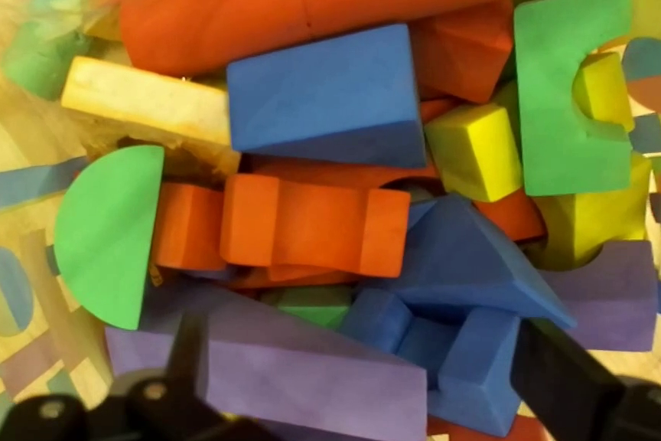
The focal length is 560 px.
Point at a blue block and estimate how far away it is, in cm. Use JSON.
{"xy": [323, 95], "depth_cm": 21.3}
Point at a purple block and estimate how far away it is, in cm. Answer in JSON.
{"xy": [608, 290], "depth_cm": 25.1}
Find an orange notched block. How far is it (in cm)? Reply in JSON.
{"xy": [306, 225], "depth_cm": 24.4}
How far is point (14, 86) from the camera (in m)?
0.368
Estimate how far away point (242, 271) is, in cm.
29.6
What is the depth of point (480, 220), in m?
0.247
